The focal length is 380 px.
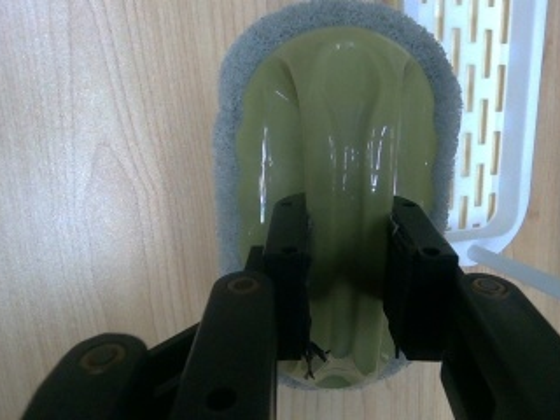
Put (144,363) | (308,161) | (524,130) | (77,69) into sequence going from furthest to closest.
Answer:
(524,130) > (77,69) > (308,161) > (144,363)

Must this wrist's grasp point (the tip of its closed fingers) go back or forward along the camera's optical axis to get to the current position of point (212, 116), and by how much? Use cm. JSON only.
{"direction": "forward", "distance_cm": 5.7}

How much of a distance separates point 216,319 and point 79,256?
0.131 meters

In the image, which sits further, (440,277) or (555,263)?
(555,263)

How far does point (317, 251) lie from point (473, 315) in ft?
0.125

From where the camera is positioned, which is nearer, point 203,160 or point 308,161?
point 308,161

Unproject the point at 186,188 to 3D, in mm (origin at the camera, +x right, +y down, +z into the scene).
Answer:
(-41, -10, 173)

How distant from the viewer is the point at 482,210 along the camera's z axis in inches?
7.60

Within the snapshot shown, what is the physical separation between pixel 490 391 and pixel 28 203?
0.174 meters

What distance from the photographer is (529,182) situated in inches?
7.26

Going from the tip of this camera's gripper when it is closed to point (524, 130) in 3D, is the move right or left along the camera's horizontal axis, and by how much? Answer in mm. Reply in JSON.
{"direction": "right", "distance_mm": 105}

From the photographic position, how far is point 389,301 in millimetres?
88

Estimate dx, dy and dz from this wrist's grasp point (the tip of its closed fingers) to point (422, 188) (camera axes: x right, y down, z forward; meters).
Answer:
(0.028, -0.013, 0.005)

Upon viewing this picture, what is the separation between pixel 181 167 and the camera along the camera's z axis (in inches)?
6.72

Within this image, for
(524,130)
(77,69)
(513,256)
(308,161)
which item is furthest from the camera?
(513,256)

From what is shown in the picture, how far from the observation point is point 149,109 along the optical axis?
16.3 centimetres

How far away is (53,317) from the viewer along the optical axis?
0.173 meters

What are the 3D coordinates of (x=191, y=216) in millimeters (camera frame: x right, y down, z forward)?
(-40, 3, 176)

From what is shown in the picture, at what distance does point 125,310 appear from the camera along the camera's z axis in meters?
0.178

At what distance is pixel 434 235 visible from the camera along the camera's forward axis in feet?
0.265

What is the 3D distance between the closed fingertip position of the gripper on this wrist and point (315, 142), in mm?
33

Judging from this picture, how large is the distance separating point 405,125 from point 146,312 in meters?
0.143

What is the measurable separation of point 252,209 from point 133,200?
8.0 centimetres

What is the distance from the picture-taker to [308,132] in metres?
0.089

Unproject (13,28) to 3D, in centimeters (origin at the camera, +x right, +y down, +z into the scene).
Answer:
(-10.0, -6.8, 14.9)

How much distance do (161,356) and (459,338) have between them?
0.054 meters
